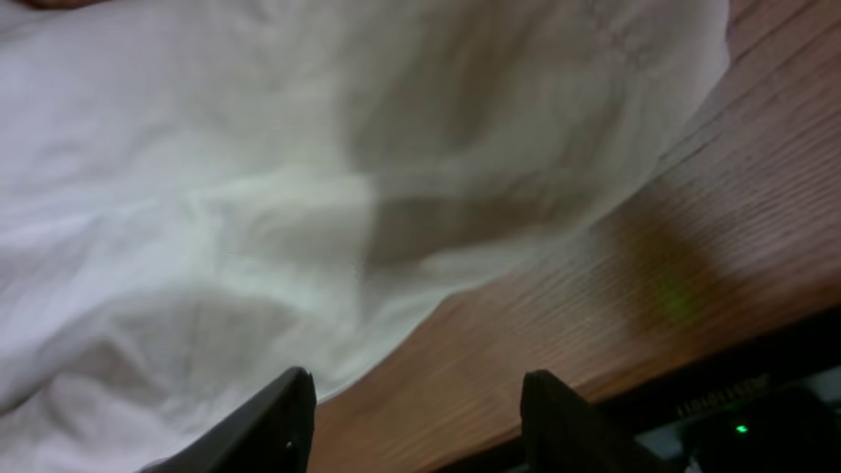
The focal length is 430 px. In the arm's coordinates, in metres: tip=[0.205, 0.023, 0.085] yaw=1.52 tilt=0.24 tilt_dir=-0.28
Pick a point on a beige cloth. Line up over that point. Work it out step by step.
Beige cloth: pixel (291, 163)
Going straight down, the gripper lands at: (431, 173)
Gap right in the image ≈ -0.058 m
Gap up in the image ≈ 0.002 m
Image right, in the arm's axes = (cos(yaw), sin(yaw)) = (cos(1.52), sin(1.52)) = (0.051, 0.999)
Image up, in the arm's axes = (-sin(yaw), cos(yaw)) = (-0.999, 0.051)
Move = gap right × image right + gap up × image up = -0.058 × (0.051, 0.999) + 0.002 × (-0.999, 0.051) = (-0.005, -0.058) m
New position = tip + move = (0.205, 0.023) + (-0.005, -0.058) = (0.200, -0.035) m
Length of the move = √((-0.005)² + (-0.058)²) = 0.058 m
Lined up already (within 0.02 m)? 0.058 ≥ 0.02, so no
